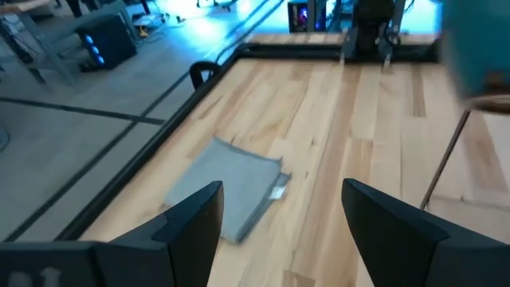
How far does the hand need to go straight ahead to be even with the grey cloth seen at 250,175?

29.0 cm forward.

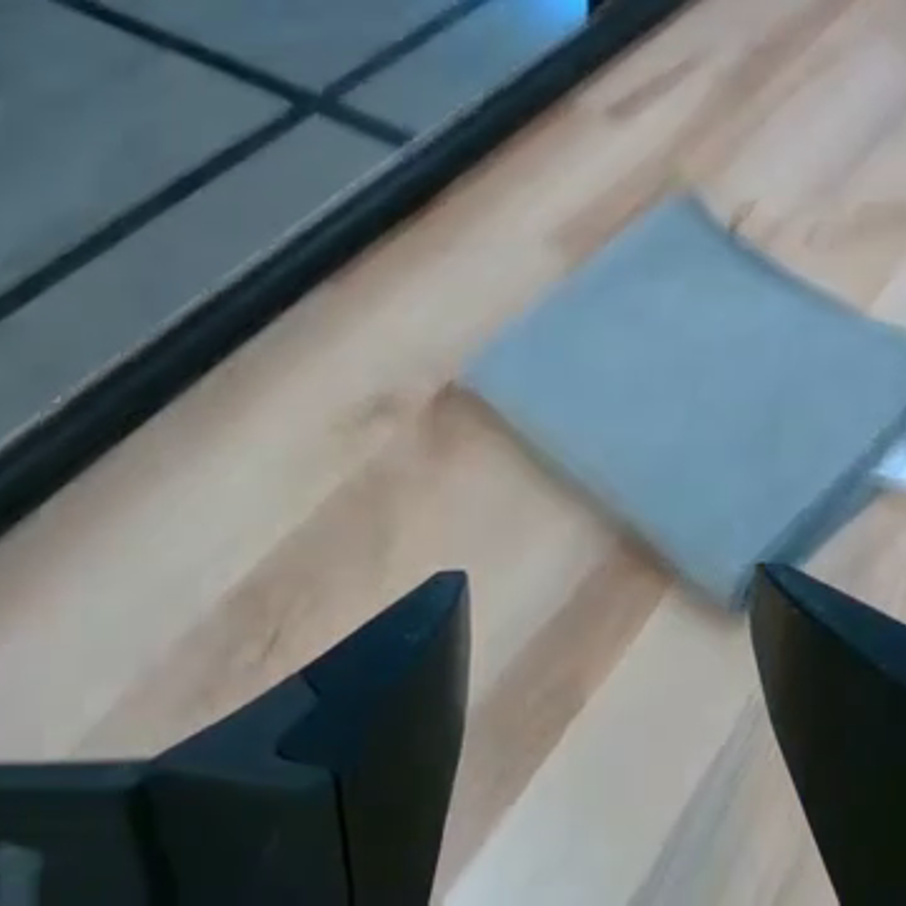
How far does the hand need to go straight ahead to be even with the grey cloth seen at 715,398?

22.5 cm forward.

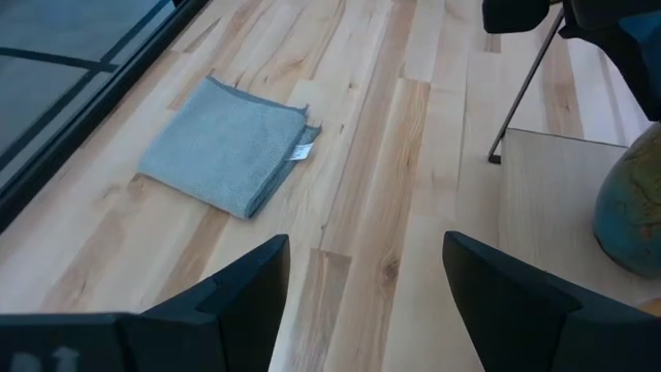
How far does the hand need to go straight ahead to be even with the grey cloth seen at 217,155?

26.5 cm forward.

